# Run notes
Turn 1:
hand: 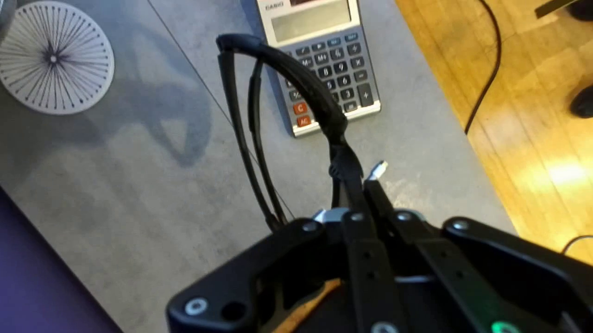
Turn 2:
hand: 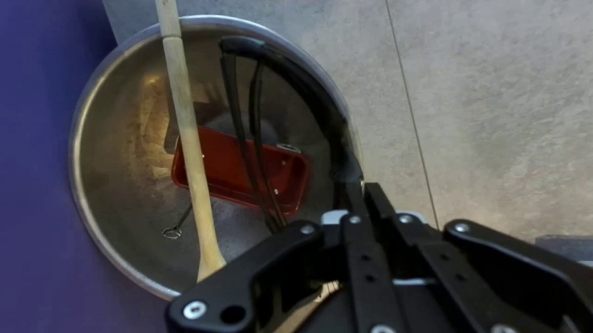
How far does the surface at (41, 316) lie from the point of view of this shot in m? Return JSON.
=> {"estimate_m": 0.199}
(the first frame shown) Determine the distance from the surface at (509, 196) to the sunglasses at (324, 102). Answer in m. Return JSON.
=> {"estimate_m": 1.376}
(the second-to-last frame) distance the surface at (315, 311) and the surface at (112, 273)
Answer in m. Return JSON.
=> {"estimate_m": 0.350}
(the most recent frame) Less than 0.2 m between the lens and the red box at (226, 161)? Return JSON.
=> {"estimate": false}
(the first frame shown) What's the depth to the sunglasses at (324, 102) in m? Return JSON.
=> {"estimate_m": 0.162}
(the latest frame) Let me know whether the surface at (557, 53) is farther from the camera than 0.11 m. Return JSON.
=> {"estimate": true}
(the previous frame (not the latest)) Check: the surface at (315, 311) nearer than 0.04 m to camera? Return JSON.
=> {"estimate": false}
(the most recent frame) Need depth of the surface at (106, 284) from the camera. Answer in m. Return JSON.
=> {"estimate_m": 0.247}
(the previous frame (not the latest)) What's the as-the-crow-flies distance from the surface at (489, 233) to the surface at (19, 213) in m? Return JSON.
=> {"estimate_m": 0.424}
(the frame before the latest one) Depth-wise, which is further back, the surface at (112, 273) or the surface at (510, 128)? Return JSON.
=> {"estimate": "surface at (510, 128)"}
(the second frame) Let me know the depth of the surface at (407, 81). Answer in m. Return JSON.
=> {"estimate_m": 0.276}
